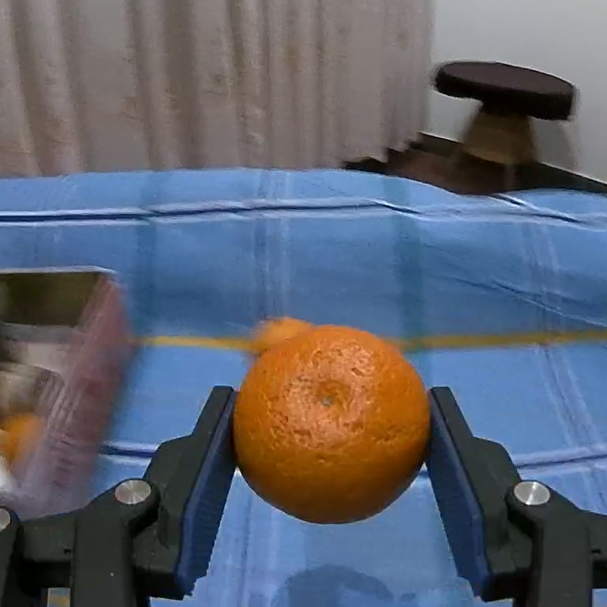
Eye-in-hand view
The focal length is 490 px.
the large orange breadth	0.044 meters.
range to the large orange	0.095 meters.
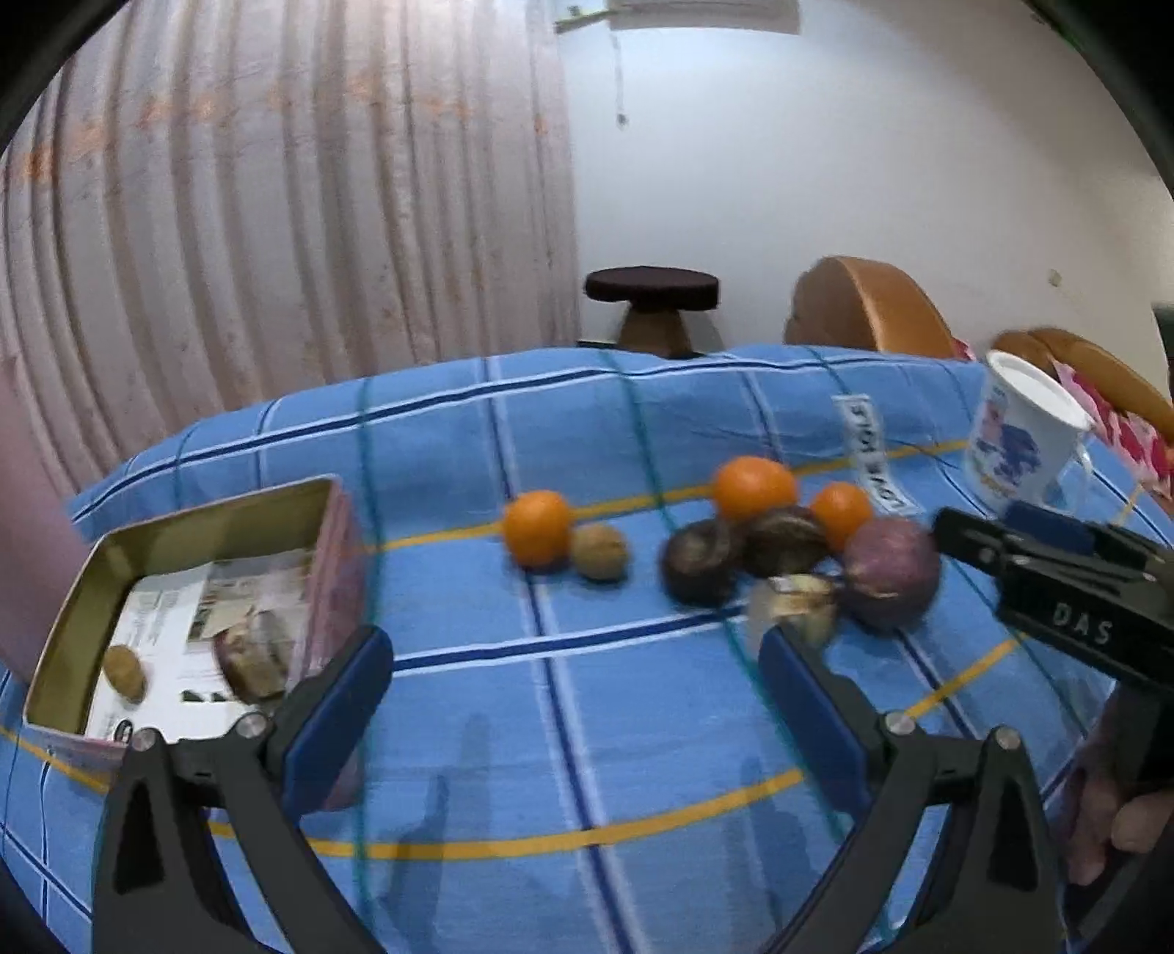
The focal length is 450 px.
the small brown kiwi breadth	0.027 meters.
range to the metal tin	0.195 meters.
